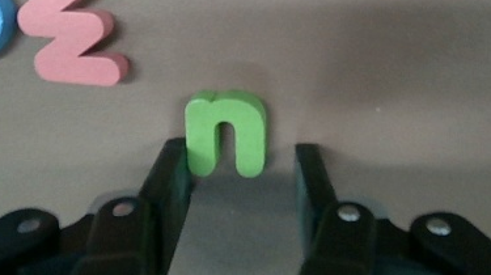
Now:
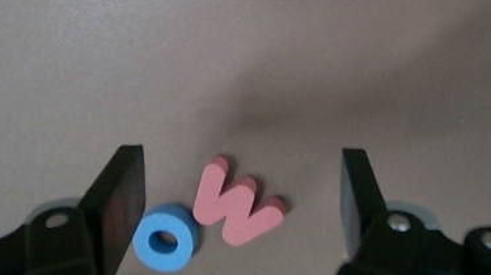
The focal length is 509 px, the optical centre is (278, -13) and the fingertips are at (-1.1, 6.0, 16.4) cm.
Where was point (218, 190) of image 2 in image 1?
[66, 4]
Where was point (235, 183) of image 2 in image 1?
[89, 10]
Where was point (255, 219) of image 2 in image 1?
[85, 63]
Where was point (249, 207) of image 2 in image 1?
[87, 46]
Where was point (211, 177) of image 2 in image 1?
out of view
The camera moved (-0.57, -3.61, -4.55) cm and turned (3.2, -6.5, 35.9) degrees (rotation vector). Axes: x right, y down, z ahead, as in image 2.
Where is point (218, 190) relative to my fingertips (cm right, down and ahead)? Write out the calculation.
In image 1: (66, 4)
Lens distortion: small
Corrected for the turn = (66, 4) rotated by (-3.2, 6.5, -35.9) degrees = (182, 131)
Shift in y = 131 - 190 = -59 px
Pixels from centre = 131 - (-13) = 144 px
Depth = (focal length × move down - pixels from centre × move ahead) / shift = (509 × (-3.61) - 144 × (-4.55)) / (-59) = (-1837.49 - (-655.2)) / (-59) = -1182.29 / (-59) = 20.0 cm
Right of the camera = (x - centre x) × depth / focal length = (218 - 278) × 20.0 / 509 = -2.4 cm
Down from the camera = (y - centre y) × depth / focal length = (190 - (-13)) × 20.0 / 509 = 8.0 cm
Offset = (right, down, depth) - fingertips = (-2.4, 8.0, 20.0) - (-1.1, 6.0, 16.4) = (-1.3, 2.0, 3.6) cm
Between the fingers? no
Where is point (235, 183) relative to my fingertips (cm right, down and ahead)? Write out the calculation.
In image 1: (89, 10)
Lens distortion: small
Corrected for the turn = (89, 10) rotated by (-3.2, 6.5, -35.9) degrees = (204, 123)
Shift in y = 123 - 183 = -60 px
Pixels from centre = 123 - (-13) = 136 px
Depth = (focal length × move down - pixels from centre × move ahead) / shift = (509 × (-3.61) - 136 × (-4.55)) / (-60) = (-1837.49 - (-618.8)) / (-60) = -1218.69 / (-60) = 20.3 cm
Right of the camera = (x - centre x) × depth / focal length = (235 - 278) × 20.3 / 509 = -1.7 cm
Down from the camera = (y - centre y) × depth / focal length = (183 - (-13)) × 20.3 / 509 = 7.8 cm
Offset = (right, down, depth) - fingertips = (-1.7, 7.8, 20.3) - (-1.1, 6.0, 16.4) = (-0.6, 1.8, 3.9) cm
Between the fingers? no
